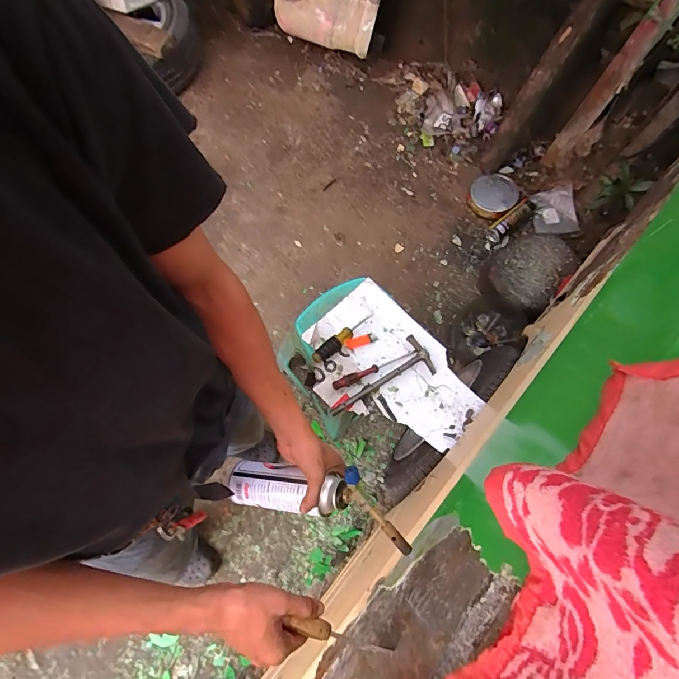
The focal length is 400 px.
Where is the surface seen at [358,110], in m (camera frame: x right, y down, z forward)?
(0.080, -0.955, 1.679)

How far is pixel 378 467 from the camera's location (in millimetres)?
1295

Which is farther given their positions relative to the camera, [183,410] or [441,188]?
[441,188]

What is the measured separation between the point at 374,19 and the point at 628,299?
1.418 meters

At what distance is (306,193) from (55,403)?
1.461 metres

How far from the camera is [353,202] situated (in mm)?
1581

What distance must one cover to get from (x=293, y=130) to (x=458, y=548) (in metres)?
1.632

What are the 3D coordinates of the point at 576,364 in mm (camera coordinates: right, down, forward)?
(807, 85, 1366)

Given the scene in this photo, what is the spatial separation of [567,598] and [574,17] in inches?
69.79

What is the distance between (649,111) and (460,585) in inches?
64.32

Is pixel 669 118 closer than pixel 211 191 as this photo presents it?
No

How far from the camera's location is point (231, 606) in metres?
0.415

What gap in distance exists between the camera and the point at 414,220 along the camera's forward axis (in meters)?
1.565

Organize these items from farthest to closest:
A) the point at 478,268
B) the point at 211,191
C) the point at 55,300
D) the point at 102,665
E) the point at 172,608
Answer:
the point at 478,268 → the point at 102,665 → the point at 172,608 → the point at 211,191 → the point at 55,300

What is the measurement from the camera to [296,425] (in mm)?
543

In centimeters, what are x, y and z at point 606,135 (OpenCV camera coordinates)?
(92.9, -70.9, 139.3)

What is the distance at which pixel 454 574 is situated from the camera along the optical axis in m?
0.466

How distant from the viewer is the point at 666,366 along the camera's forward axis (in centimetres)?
38.5

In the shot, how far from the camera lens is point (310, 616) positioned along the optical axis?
44.2 cm

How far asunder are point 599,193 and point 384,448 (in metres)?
1.142

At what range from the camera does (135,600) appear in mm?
390

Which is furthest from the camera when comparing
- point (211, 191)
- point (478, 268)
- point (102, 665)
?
point (478, 268)

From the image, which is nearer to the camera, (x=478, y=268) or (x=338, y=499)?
(x=338, y=499)
